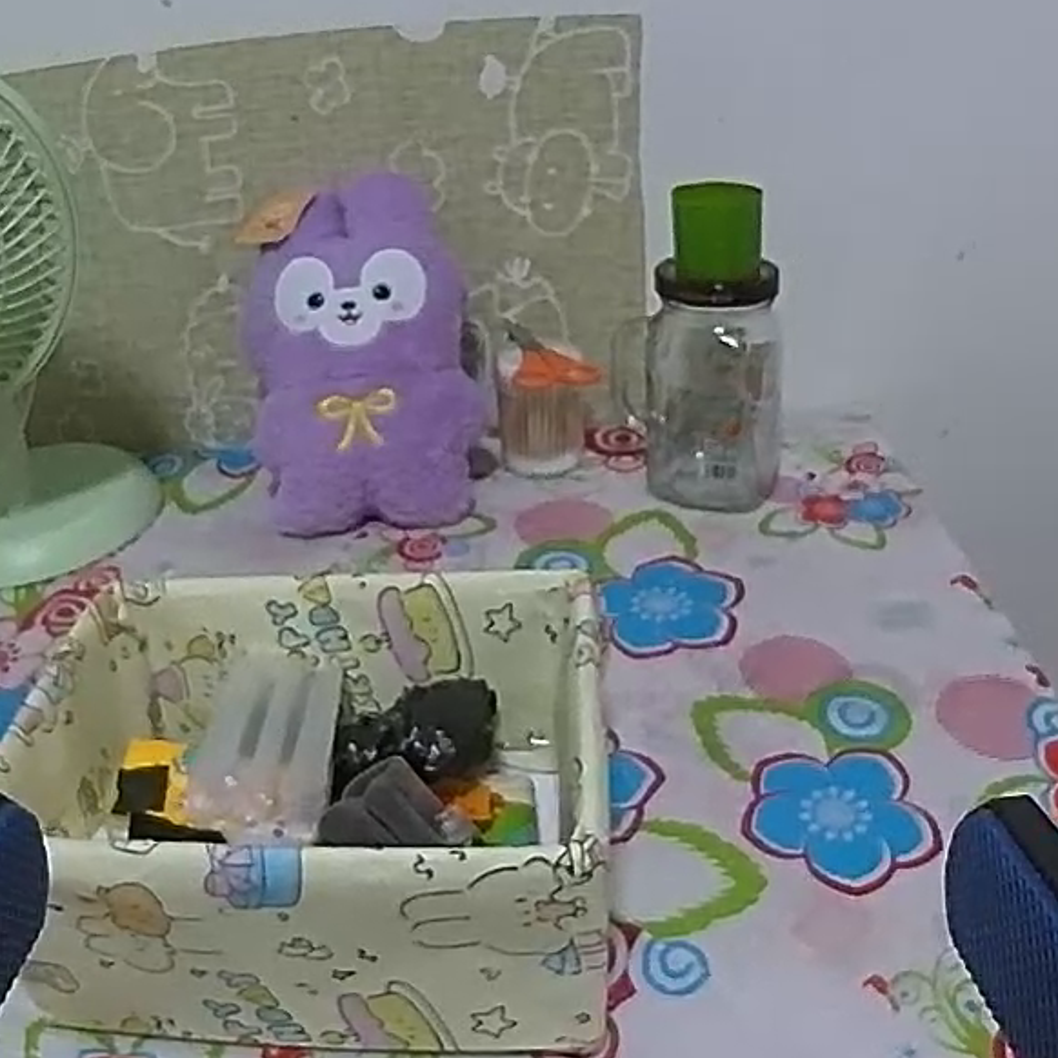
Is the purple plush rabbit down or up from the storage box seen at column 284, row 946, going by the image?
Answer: up
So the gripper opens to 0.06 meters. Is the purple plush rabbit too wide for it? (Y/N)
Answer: Y
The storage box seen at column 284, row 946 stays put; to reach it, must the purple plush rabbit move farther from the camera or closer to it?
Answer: closer
